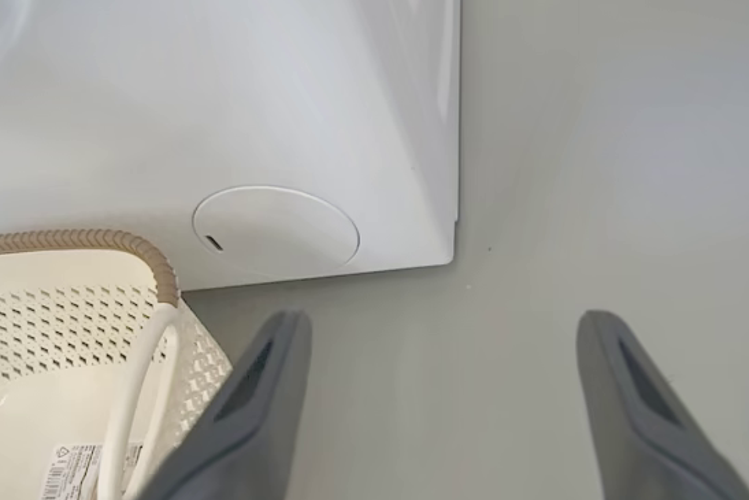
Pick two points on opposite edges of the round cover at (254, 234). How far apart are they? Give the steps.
True size ~ 11.0 cm
Edge pixels: (198, 240), (354, 224)
Apparent size = sqrt((354 - 198)**2 + (240 - 224)**2) = 157 px
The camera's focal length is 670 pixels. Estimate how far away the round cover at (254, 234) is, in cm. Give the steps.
Distance from the camera = focal length * true size / apparent size = 670 * 11.0 / 157 = 46.9 cm
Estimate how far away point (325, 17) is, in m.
0.301
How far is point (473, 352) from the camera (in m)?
0.454
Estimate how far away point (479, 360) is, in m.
0.449
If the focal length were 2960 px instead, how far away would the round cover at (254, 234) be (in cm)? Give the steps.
Distance from the camera = focal length * true size / apparent size = 2960 * 11.0 / 157 = 207.4 cm
